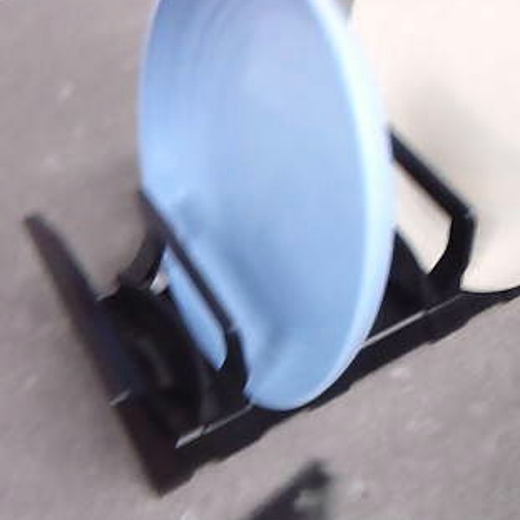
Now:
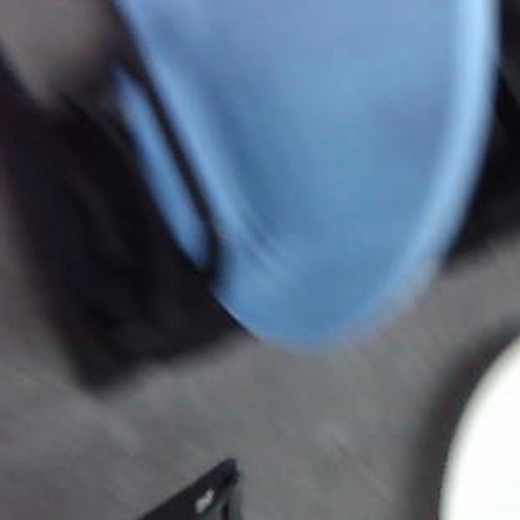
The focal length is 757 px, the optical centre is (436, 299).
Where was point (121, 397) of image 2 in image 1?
[187, 491]
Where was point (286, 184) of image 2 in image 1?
[284, 295]
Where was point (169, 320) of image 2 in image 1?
[213, 417]
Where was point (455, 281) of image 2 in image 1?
[446, 351]
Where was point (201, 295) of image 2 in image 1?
[233, 392]
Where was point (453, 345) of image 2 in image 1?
[451, 400]
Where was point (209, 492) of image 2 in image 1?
on the gripper
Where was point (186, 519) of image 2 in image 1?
on the gripper
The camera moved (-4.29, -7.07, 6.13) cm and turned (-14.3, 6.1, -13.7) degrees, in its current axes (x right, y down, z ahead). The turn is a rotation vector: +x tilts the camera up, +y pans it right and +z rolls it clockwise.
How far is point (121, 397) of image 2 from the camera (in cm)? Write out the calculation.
Match in image 1: (187, 491)
Lens distortion: small
Without the rotation = (187, 491) rotated by (14.3, -6.1, 13.7) degrees = (84, 229)
Disparity in y = 229 - 397 = -168 px
Pixels from centre = 229 - 299 = -70 px
Depth = (focal length × move down - pixels from centre × move ahead) / disparity = (757 × (-7.07) - (-70) × 6.13) / (-168) = (-5351.99 - (-429.1)) / (-168) = -4922.89 / (-168) = 29.3 cm
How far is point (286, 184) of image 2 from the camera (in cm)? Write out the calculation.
Match in image 1: (284, 295)
Lens distortion: small
Without the rotation = (284, 295) rotated by (14.3, -6.1, 13.7) degrees = (220, 51)
Disparity in y = 51 - 184 = -133 px
Pixels from centre = 51 - 299 = -248 px
Depth = (focal length × move down - pixels from centre × move ahead) / disparity = (757 × (-7.07) - (-248) × 6.13) / (-133) = (-5351.99 - (-1520.24)) / (-133) = -3831.75 / (-133) = 28.8 cm
